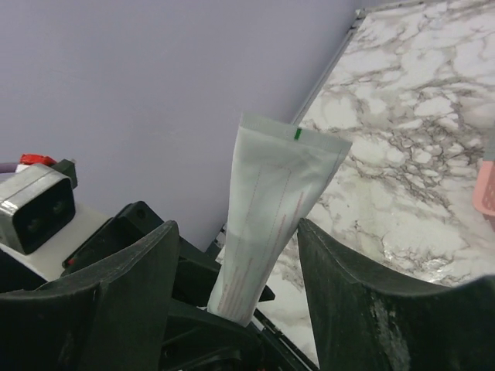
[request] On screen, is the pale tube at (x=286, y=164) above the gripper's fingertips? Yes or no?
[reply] yes
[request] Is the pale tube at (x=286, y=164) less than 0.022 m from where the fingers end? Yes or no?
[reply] no
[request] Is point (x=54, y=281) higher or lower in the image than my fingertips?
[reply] lower
